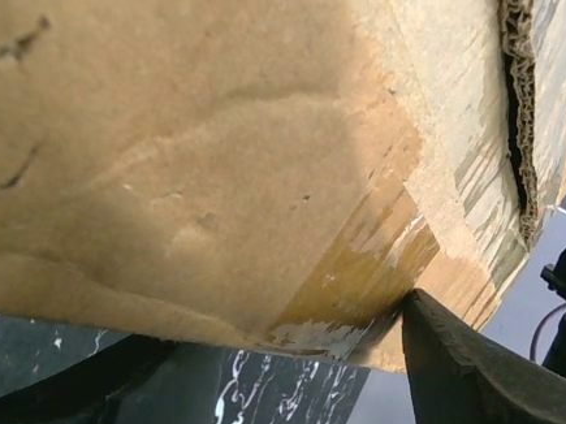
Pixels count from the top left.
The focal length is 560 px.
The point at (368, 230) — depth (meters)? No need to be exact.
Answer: Close to 0.11 meters.
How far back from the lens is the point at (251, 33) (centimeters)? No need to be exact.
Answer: Around 7 centimeters.
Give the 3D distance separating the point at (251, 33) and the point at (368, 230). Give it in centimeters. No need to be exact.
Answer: 5 centimeters
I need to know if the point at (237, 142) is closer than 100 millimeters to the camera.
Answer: yes
